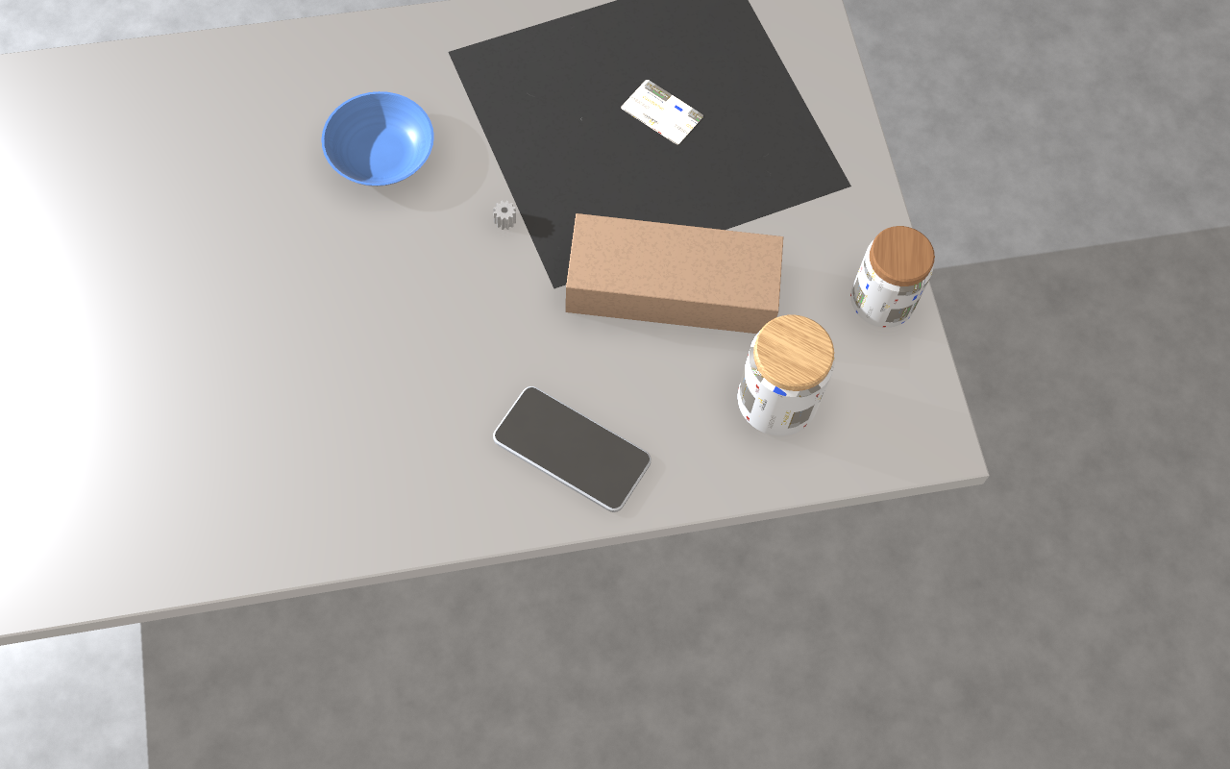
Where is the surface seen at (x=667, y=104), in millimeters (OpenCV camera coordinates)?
(63, -338, 1772)

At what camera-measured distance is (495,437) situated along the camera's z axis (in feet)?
5.168

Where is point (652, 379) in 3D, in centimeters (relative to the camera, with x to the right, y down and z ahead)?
(4.2, -0.6, 162.1)

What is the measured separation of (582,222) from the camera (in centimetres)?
163.0

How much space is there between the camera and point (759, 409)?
1.553 m

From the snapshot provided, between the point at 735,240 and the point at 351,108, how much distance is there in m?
0.481

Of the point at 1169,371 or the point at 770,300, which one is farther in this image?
the point at 1169,371

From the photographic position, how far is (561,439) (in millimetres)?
1577

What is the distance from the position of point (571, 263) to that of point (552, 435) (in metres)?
0.190

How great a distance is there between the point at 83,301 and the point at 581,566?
0.836m

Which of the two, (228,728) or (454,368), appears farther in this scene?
(228,728)

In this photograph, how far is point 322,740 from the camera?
203.8cm

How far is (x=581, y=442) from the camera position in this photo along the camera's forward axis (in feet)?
5.174

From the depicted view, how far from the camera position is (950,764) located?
206.0cm

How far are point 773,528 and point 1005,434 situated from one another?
1.316ft

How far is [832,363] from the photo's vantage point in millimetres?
1513

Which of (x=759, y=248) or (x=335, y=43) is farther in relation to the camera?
(x=335, y=43)
